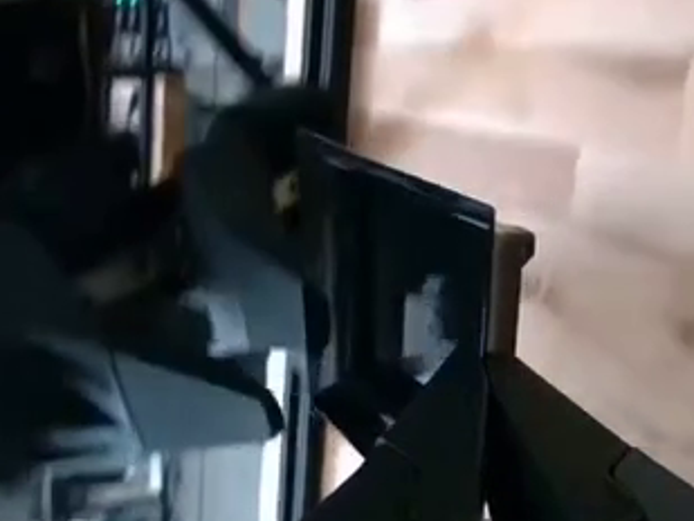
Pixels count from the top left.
### Can you tell me which is farther away, the point at (688, 400) or the point at (513, 378)?
Options: the point at (513, 378) | the point at (688, 400)
the point at (688, 400)

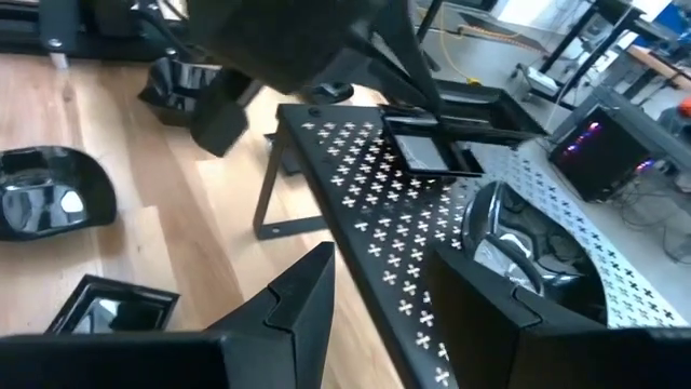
### Can you tell me which is farther away, the point at (475, 122) or the point at (611, 148)?
Options: the point at (475, 122) | the point at (611, 148)
the point at (611, 148)

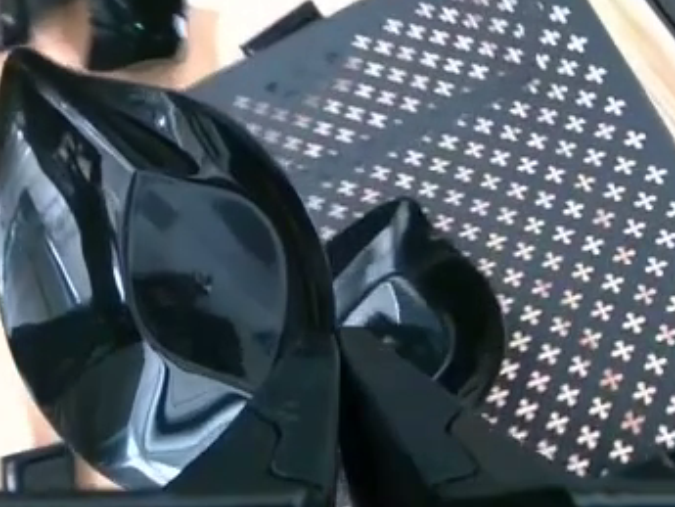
### Can you tell me which is farther away, the point at (341, 177) or the point at (357, 492)?
Options: the point at (341, 177) | the point at (357, 492)
the point at (341, 177)

